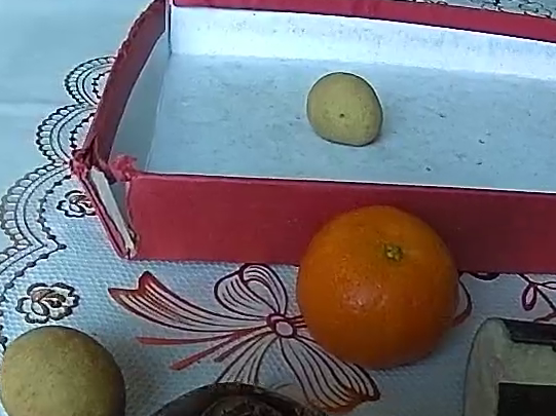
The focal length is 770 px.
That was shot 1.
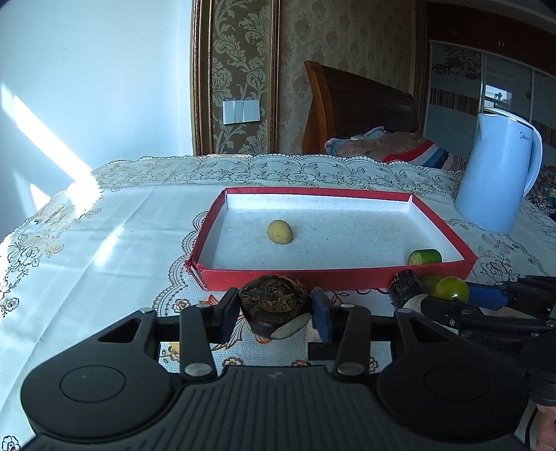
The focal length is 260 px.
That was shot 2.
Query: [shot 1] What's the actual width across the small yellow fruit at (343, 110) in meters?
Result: 0.030
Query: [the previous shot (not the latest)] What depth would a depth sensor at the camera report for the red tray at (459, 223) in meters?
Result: 0.223
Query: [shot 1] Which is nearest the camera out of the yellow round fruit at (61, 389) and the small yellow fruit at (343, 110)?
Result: yellow round fruit
